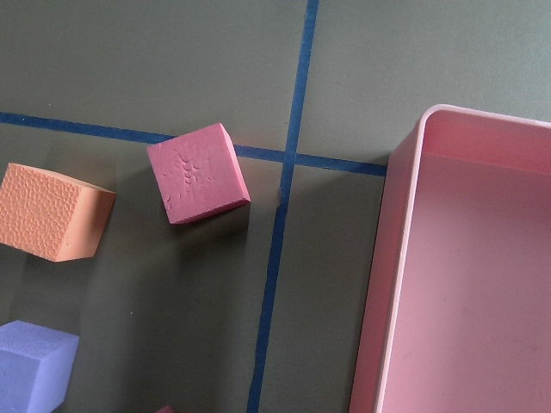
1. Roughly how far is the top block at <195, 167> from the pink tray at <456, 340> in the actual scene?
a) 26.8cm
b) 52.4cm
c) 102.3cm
a
